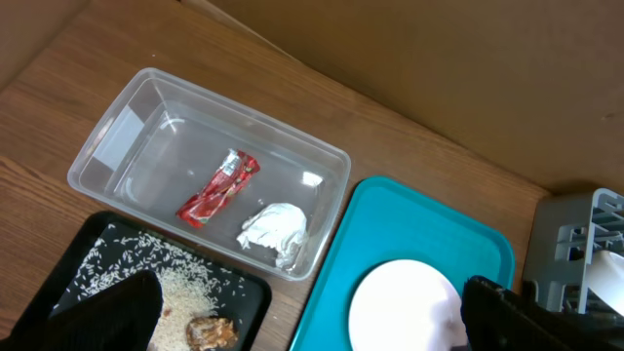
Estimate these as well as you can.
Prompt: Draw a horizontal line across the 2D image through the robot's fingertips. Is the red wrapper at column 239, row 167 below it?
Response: no

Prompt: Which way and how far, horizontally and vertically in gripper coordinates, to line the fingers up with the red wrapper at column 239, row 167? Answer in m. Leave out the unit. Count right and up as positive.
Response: -0.112, -0.126

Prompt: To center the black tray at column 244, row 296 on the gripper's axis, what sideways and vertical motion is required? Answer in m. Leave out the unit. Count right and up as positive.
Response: -0.101, -0.289

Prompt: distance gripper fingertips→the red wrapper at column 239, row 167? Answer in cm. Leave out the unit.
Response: 40.2

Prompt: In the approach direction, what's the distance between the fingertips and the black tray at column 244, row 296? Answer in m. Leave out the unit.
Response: 0.266

